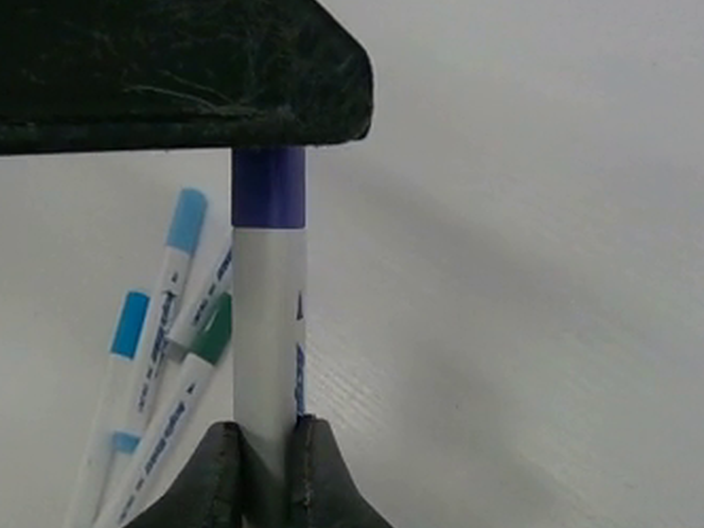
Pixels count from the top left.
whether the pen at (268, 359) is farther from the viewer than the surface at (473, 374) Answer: No
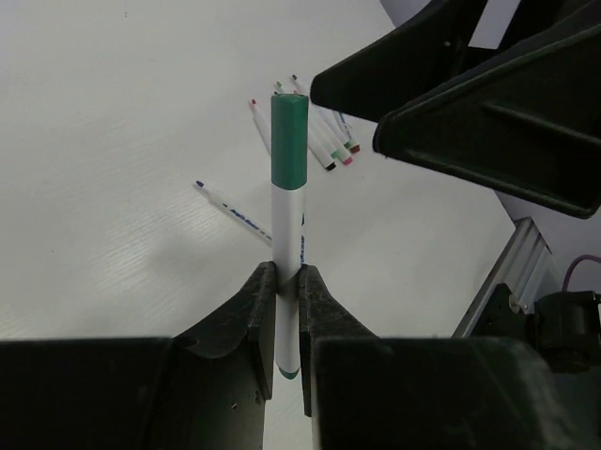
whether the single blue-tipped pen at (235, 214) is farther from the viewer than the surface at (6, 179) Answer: Yes
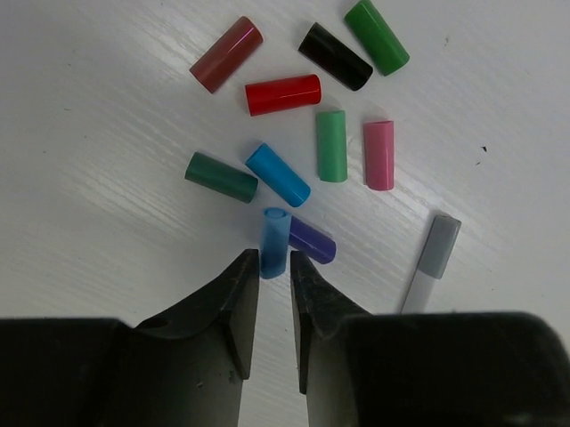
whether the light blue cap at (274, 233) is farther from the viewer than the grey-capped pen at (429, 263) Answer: No
